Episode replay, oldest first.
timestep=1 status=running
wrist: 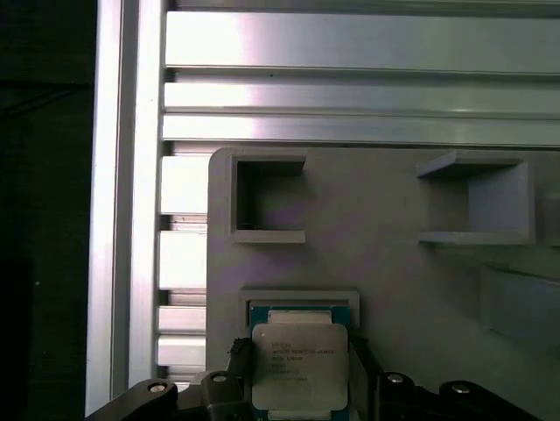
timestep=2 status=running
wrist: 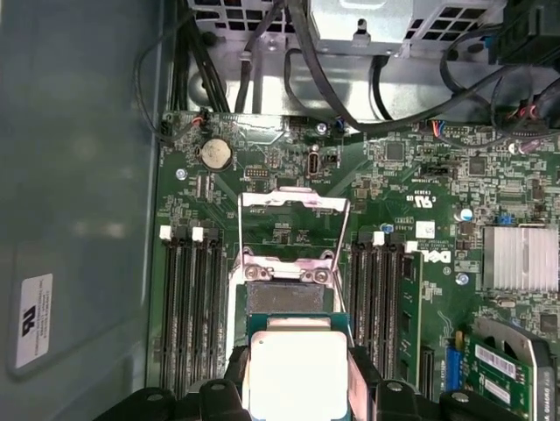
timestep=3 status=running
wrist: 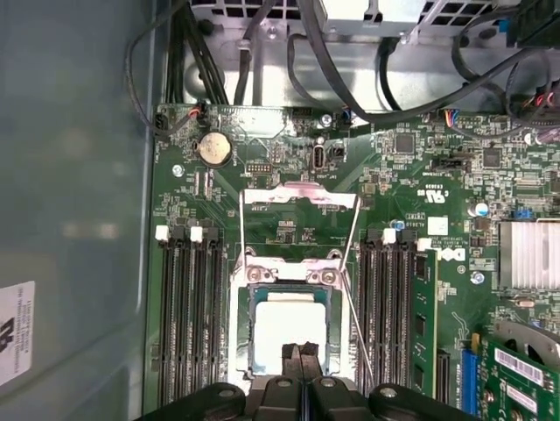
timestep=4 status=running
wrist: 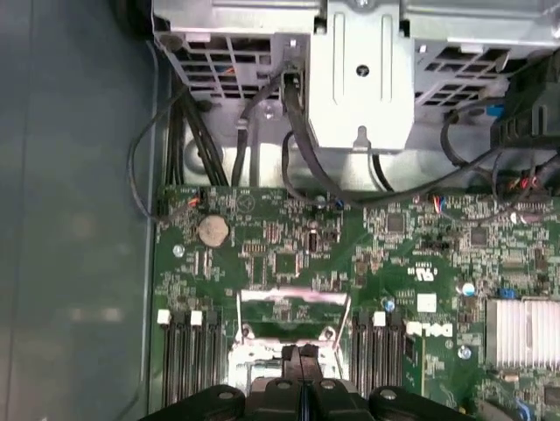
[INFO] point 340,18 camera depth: 16 centimeters
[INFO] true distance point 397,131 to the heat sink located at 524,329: 17 centimeters
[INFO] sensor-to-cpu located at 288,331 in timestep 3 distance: 21 centimeters
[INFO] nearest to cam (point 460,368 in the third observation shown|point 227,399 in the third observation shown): Point 227,399 in the third observation shown
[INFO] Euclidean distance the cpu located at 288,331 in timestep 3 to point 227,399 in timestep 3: 11 centimeters
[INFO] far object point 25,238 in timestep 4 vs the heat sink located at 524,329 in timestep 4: The heat sink located at 524,329 in timestep 4
